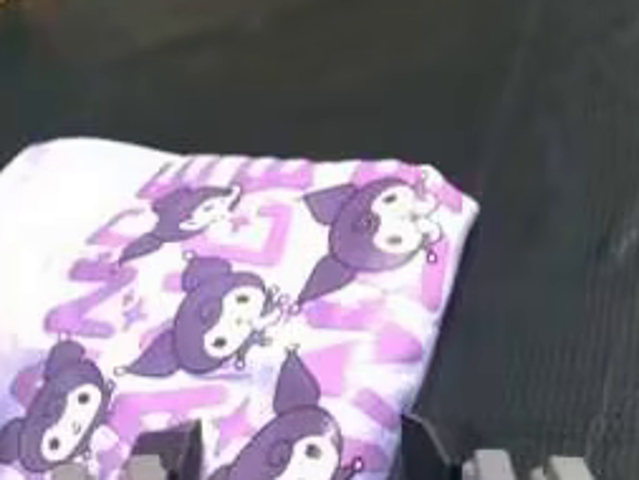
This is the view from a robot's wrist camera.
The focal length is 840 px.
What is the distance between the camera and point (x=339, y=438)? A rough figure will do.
The camera is 10 in from point (x=339, y=438).
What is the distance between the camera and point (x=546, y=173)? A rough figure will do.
The camera is 11 in from point (x=546, y=173).
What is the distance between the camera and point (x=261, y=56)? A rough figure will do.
The camera is 18 in from point (x=261, y=56).
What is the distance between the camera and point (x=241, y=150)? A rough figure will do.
The camera is 15 in from point (x=241, y=150).
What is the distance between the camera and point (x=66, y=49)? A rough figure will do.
The camera is 24 in from point (x=66, y=49).
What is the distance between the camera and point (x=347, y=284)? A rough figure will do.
The camera is 10 in from point (x=347, y=284).
